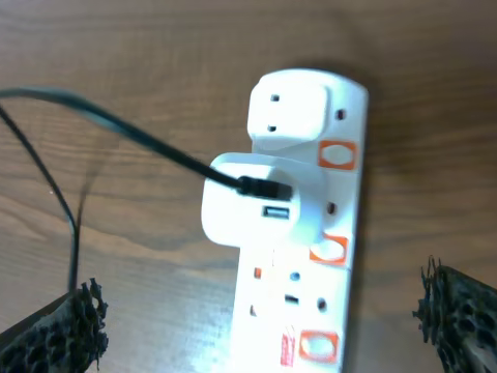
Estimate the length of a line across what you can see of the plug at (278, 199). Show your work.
Physical span ~ 6.6 cm
Endpoints: (203, 199), (324, 199)
Span in pixels = 324 - 203 = 121 px
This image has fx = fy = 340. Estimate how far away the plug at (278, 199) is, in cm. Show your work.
Depth = focal length * physical span / span in pixels = 340 * 6.6 / 121 = 18.5 cm
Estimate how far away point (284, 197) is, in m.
0.160
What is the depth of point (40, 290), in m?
0.300
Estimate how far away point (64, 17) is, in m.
0.322
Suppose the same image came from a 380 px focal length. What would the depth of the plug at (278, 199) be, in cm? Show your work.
Depth = focal length * physical span / span in pixels = 380 * 6.6 / 121 = 20.7 cm
